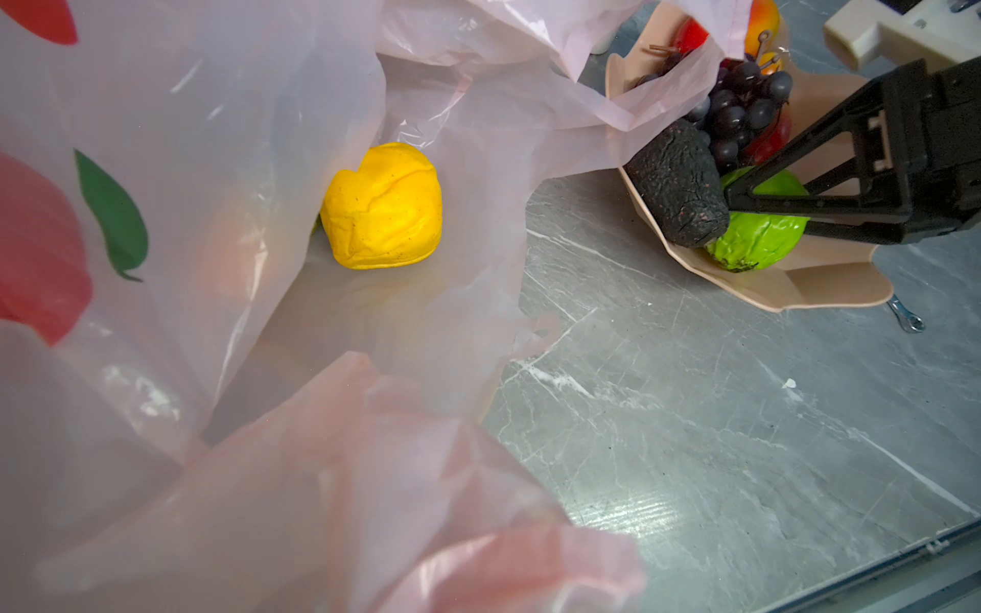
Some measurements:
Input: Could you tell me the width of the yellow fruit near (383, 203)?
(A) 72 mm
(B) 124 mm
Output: (A) 72 mm
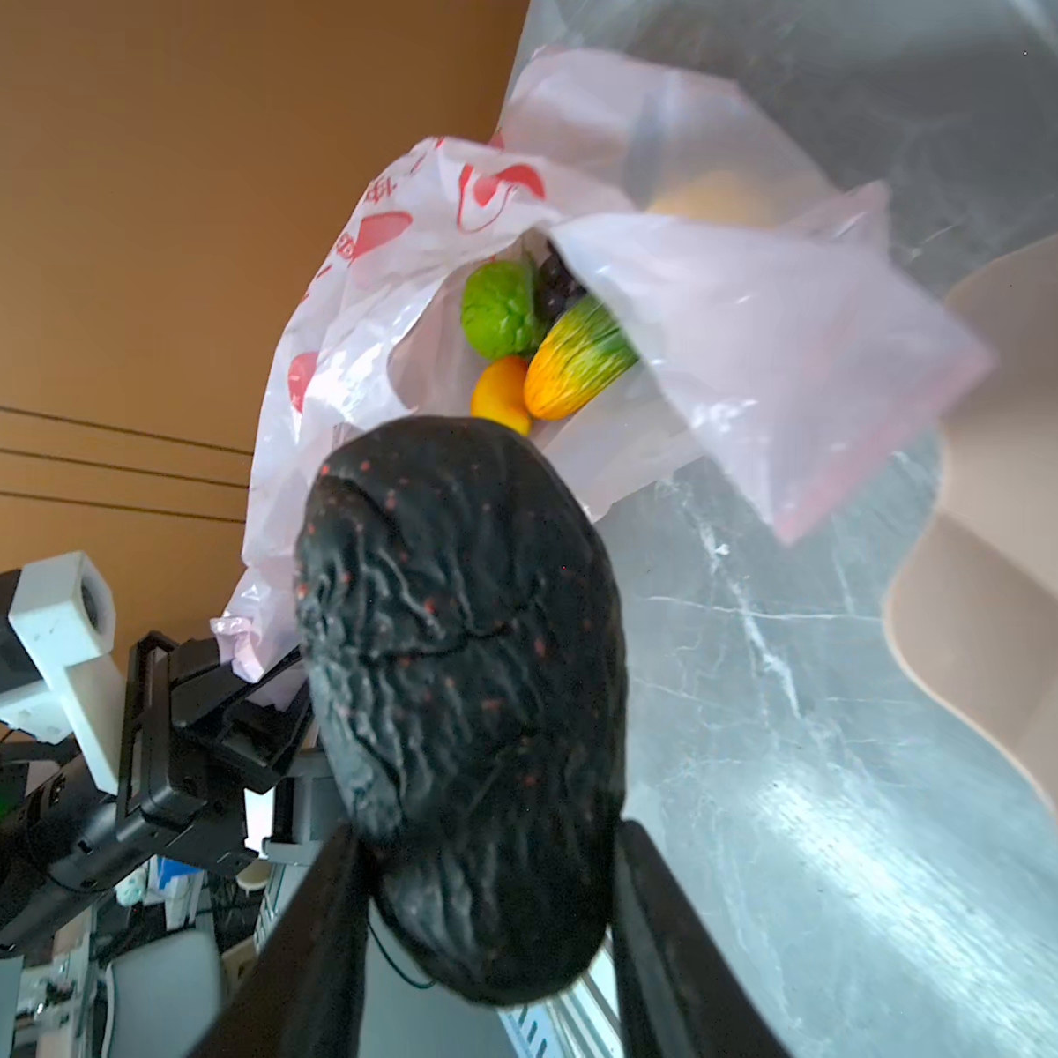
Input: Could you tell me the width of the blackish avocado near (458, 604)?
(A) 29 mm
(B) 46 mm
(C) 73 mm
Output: (B) 46 mm
